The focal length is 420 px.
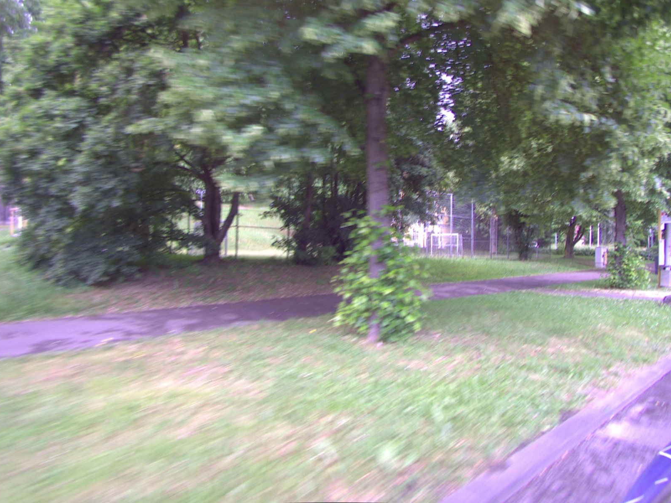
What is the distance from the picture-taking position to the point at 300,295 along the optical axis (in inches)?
453

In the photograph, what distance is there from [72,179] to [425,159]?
1002 centimetres

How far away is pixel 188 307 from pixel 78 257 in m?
3.35

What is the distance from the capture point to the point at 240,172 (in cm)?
486

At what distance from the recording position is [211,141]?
15.3 ft

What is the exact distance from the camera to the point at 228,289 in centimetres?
1160

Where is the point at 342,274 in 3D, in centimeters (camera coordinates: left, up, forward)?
(-10, -34, 634)

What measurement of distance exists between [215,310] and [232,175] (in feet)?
16.1

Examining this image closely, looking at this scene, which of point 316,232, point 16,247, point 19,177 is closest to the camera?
point 19,177

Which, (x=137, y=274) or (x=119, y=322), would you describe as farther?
(x=137, y=274)

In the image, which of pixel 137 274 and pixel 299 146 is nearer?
pixel 299 146

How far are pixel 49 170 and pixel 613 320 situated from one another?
542 inches

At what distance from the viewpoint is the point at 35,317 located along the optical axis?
789 cm

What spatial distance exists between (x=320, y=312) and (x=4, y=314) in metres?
5.95

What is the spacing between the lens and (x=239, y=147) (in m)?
4.56

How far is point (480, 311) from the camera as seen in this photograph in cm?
854

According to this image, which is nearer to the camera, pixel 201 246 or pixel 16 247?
pixel 16 247

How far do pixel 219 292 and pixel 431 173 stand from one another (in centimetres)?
748

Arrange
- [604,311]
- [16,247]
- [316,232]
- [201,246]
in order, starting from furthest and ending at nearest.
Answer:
[316,232], [201,246], [16,247], [604,311]

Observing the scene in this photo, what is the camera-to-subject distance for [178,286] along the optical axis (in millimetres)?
11115

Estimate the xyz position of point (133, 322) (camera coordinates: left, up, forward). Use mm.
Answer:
(3674, -1240, 7603)

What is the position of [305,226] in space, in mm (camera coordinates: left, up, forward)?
(1165, 922, 16136)

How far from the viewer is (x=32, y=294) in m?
8.72
